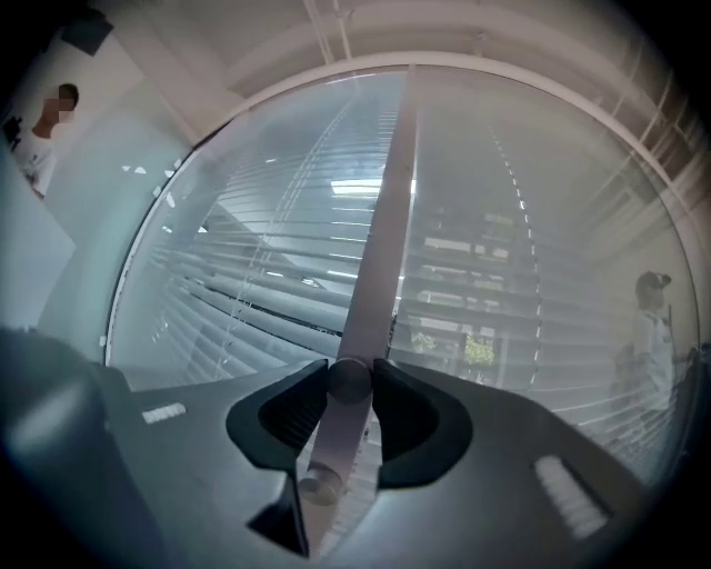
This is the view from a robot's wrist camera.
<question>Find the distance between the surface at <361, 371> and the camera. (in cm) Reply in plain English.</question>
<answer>Seen from the camera, the surface at <361, 371> lies at a depth of 9.8 cm.</answer>
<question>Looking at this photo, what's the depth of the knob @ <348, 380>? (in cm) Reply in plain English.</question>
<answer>The depth of the knob @ <348, 380> is 9.8 cm.</answer>
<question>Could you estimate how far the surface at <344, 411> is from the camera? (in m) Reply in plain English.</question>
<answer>The depth of the surface at <344, 411> is 0.097 m.</answer>
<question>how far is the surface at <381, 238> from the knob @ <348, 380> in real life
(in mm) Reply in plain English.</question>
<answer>From the knob @ <348, 380> to the surface at <381, 238> it is 102 mm.</answer>
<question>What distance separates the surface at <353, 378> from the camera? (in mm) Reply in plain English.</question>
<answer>The camera is separated from the surface at <353, 378> by 98 mm.</answer>
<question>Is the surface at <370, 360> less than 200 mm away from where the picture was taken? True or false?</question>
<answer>true</answer>
